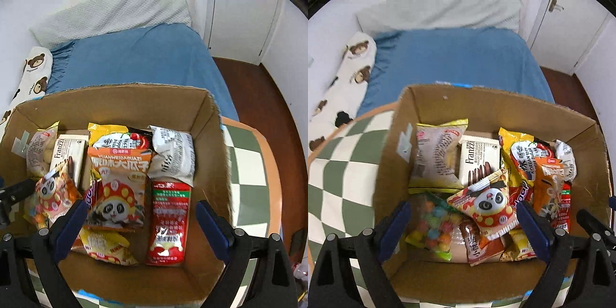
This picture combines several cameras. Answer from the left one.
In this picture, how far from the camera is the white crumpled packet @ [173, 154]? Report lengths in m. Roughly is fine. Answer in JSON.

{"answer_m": 0.21}

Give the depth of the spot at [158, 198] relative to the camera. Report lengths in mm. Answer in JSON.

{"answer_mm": 228}

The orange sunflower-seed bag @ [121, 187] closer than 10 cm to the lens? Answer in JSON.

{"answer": false}

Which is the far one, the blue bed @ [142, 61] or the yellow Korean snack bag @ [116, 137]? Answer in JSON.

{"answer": "blue bed"}

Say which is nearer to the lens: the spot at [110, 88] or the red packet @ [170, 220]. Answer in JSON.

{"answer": "spot at [110, 88]"}

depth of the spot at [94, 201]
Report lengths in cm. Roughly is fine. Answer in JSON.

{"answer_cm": 20}

